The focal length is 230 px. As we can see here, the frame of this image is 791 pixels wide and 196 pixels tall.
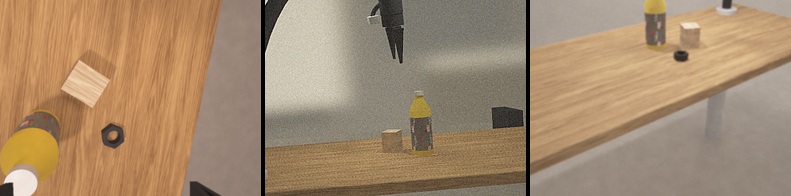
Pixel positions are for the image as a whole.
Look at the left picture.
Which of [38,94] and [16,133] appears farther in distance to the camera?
[38,94]

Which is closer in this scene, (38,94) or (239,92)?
(38,94)

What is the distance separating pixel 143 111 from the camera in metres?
0.45

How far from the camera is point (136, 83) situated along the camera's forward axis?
0.44 meters

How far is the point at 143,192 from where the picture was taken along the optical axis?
476 millimetres

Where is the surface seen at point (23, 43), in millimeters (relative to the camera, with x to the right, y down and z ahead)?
(-177, -91, 372)

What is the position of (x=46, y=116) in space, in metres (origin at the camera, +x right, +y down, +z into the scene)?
(-0.134, 0.029, 0.359)

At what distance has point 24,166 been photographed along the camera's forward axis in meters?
0.22

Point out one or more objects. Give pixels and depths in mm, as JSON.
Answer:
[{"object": "block", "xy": [84, 83], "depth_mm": 343}, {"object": "nut", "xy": [115, 141], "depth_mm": 430}, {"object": "bottle", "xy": [31, 152], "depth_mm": 245}]

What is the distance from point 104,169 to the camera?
0.45 meters

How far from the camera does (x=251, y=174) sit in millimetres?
1455

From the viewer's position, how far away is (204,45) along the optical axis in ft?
1.52

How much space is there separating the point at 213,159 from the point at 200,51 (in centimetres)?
105.8

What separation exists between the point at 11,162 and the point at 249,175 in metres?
1.54

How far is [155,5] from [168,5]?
0.03 m

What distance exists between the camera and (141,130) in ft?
1.49
